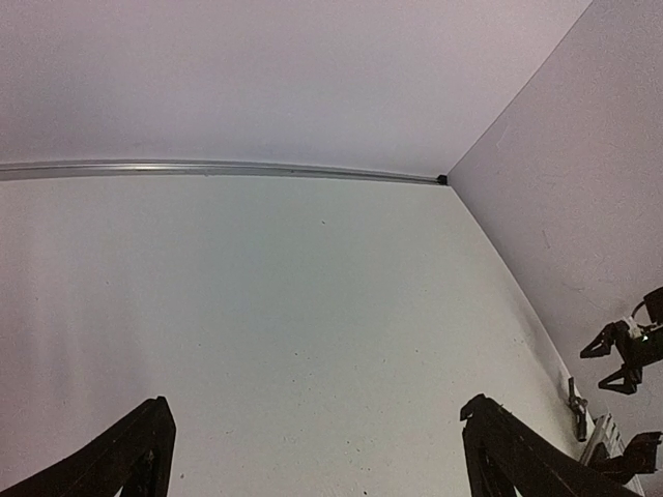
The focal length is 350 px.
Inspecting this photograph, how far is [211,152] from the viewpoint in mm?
521

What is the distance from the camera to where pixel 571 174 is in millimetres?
644

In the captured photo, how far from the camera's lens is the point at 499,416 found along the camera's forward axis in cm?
7.7

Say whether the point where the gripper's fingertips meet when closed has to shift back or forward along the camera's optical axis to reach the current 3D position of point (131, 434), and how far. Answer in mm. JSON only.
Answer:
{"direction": "back", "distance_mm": 24}

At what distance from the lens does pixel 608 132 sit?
0.559 m

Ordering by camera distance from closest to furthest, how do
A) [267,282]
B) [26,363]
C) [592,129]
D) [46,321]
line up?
1. [26,363]
2. [46,321]
3. [267,282]
4. [592,129]

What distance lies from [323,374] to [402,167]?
1.824 feet

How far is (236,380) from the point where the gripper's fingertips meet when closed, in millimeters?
268

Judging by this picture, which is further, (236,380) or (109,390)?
(236,380)

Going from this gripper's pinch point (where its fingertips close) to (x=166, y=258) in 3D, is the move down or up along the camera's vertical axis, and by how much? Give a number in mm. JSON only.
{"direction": "up", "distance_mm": 34}

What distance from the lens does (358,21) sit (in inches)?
16.88

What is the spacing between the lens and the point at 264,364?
1.172ft

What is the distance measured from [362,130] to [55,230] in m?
0.524

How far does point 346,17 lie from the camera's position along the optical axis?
1.366ft

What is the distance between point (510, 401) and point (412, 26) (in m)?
0.623

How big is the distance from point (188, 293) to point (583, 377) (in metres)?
0.823

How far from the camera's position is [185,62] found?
1.244ft

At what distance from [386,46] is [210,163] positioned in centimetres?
33.0

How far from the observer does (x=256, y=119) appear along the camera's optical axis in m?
0.509

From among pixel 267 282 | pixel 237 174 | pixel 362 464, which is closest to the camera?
pixel 362 464

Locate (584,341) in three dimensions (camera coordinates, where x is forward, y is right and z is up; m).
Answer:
(0.625, 0.592, -0.223)

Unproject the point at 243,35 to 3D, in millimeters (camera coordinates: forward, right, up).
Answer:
(385, -100, 260)

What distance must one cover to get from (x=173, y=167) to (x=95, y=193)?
4.99 inches

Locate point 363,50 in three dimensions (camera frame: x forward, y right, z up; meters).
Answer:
(0.476, 0.060, 0.290)

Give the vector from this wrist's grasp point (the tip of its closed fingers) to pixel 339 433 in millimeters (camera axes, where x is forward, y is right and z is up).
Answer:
(248, 17, -153)

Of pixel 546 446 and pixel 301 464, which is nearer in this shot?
pixel 546 446
